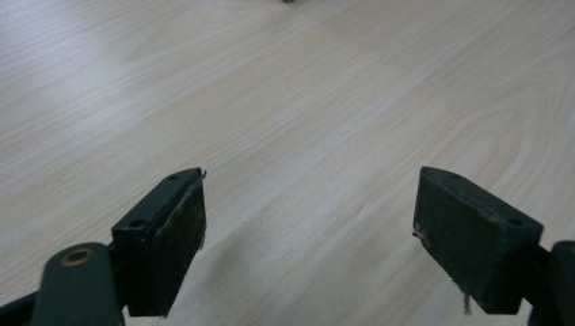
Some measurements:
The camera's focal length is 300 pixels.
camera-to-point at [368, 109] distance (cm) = 16.1
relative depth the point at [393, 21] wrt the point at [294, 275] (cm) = 9.1
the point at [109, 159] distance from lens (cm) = 14.4
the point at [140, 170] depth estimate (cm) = 14.1
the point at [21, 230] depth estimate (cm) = 12.5
